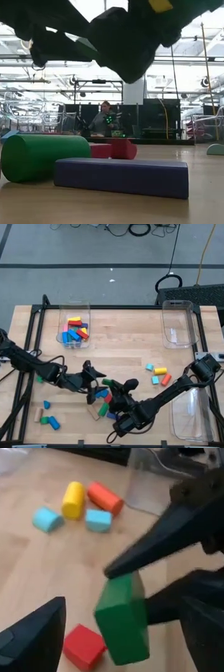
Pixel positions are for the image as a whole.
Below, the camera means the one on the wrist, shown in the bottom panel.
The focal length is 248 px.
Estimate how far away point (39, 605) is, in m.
0.268
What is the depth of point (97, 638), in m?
0.231
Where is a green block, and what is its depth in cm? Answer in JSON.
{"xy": [123, 618], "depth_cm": 9.3}
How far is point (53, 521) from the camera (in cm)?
34.4
